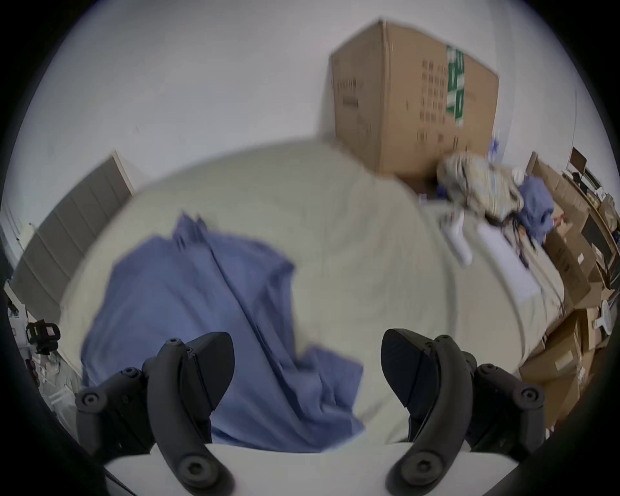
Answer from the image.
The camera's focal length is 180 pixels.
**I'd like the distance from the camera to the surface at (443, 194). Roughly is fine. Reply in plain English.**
The surface at (443, 194) sits about 457 mm away.

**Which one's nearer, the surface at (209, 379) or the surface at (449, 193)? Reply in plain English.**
The surface at (209, 379) is nearer the lens.

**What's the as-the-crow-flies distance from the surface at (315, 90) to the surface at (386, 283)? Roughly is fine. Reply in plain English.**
That's roughly 1049 mm.

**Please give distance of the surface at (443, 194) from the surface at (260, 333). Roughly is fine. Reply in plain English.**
The distance is about 606 mm.

